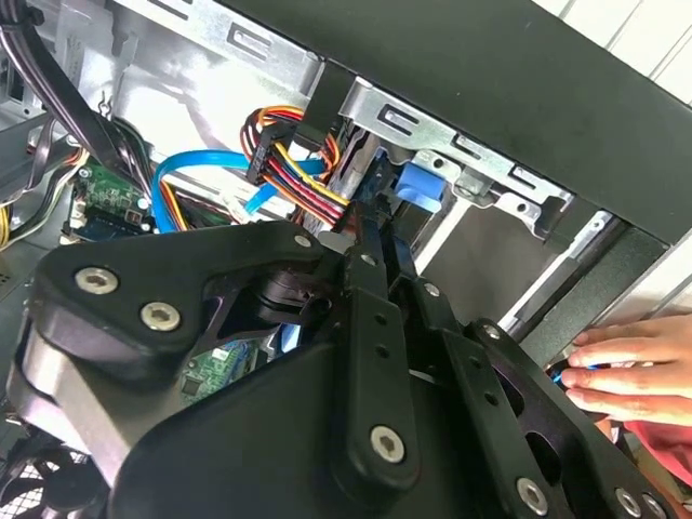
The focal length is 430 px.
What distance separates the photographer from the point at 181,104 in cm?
28.7

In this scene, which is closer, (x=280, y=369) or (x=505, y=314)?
(x=280, y=369)

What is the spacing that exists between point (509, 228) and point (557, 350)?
6.9cm

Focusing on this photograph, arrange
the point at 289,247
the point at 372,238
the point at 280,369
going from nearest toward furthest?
the point at 280,369
the point at 289,247
the point at 372,238

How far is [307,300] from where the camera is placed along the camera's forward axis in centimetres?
11.2

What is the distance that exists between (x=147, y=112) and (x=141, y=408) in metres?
0.275

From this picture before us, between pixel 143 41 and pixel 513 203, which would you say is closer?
pixel 513 203

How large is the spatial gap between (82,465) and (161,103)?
29.1 centimetres

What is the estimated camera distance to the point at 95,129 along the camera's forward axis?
17.8 cm

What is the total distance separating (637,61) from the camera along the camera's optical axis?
0.274 meters

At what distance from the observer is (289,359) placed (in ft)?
0.259

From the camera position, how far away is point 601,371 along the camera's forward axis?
0.361 meters

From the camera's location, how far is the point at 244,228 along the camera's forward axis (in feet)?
0.337

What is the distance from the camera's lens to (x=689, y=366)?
334 millimetres

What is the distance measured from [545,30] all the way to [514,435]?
0.101 metres

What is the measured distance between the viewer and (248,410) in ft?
0.215

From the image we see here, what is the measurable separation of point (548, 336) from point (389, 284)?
0.252 feet

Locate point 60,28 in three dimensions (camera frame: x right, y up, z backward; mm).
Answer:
(-140, 113, -209)

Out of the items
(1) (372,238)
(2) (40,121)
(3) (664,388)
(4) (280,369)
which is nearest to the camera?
(4) (280,369)

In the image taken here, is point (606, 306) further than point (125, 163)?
No

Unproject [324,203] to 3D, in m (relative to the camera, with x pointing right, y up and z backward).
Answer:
(-0.007, 0.019, -0.155)

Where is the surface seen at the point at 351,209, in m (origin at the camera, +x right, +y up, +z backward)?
(0.003, 0.017, -0.150)

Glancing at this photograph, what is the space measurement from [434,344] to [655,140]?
0.094m
